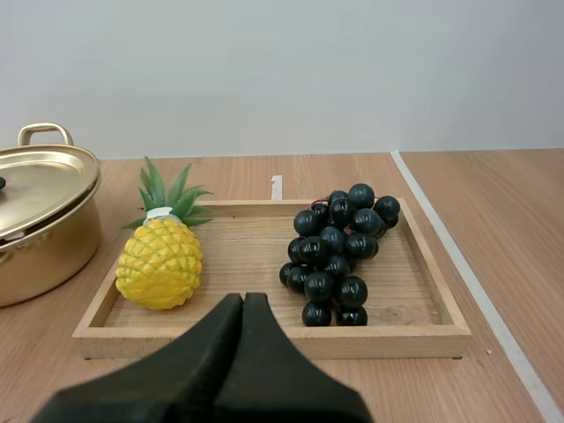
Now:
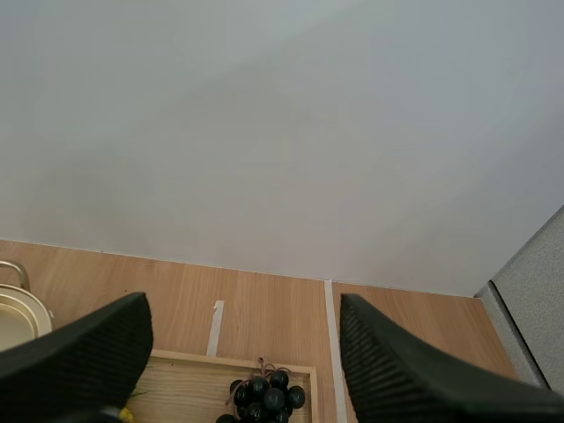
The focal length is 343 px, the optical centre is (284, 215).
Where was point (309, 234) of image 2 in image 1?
[363, 80]
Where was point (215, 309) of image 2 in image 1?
[273, 181]
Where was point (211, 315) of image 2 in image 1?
[269, 186]
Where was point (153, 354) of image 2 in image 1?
[211, 204]
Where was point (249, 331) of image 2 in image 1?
[316, 192]
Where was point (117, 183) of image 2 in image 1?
[152, 48]
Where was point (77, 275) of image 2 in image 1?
[124, 174]
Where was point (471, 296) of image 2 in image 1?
out of view
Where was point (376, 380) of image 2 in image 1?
on the gripper
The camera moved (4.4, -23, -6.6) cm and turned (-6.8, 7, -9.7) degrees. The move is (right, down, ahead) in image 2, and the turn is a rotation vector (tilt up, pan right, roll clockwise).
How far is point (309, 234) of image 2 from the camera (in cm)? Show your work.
Match in image 1: (363, 80)
Lens distortion: small
With the camera's turn undone = (363, 80) rotated by (6.8, -7, 9.7) degrees = (349, 47)
Parallax in y = 47 - 234 = -187 px
Pixels from centre = 47 - 215 = -168 px
Depth = (focal length * move down - pixels from centre * move ahead) / parallax = (343 * (-23) - (-168) * (-6.6)) / (-187) = (-7889 - 1108.8) / (-187) = -8997.8 / (-187) = 48.1 cm
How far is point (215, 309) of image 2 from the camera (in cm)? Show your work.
Match in image 1: (273, 181)
Lens distortion: small
With the camera's turn undone = (273, 181) rotated by (6.8, -7, 9.7) degrees = (240, 134)
Parallax in y = 134 - 309 = -175 px
Pixels from centre = 134 - 215 = -81 px
Depth = (focal length * move down - pixels from centre * move ahead) / parallax = (343 * (-23) - (-81) * (-6.6)) / (-175) = (-7889 - 534.6) / (-175) = -8423.6 / (-175) = 48.1 cm
